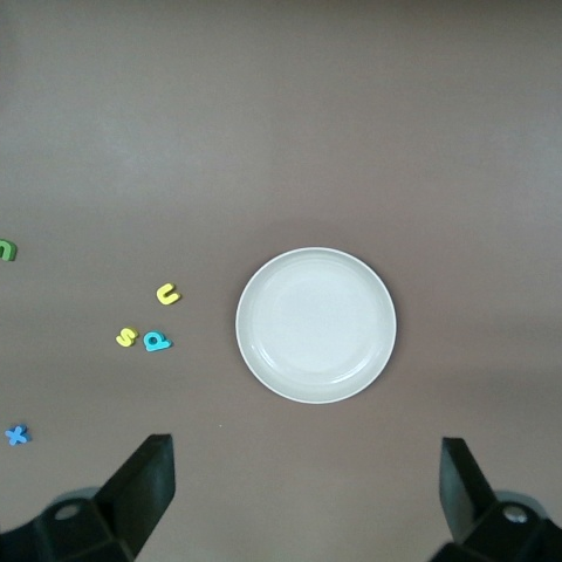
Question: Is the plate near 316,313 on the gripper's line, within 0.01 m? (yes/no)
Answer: no

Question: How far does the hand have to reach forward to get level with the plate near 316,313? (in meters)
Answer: around 0.411 m

